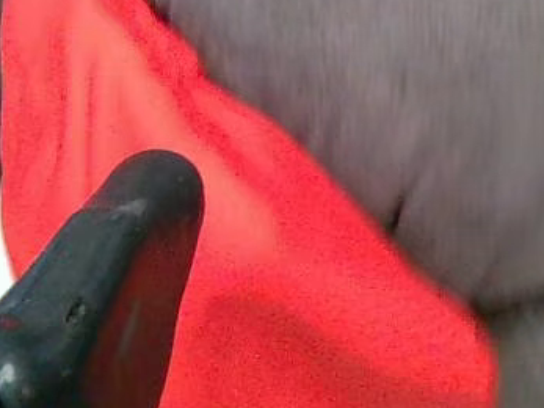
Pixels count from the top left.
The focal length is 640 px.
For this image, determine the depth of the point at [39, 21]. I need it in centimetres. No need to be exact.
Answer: Approx. 26 centimeters.
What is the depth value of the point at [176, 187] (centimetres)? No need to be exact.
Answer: Approx. 9 centimeters.
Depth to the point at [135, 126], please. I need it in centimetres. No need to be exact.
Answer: Approx. 18 centimeters.
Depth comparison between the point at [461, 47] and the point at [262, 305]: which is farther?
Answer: The point at [461, 47].
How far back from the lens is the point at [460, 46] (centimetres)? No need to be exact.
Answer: Approx. 17 centimeters.
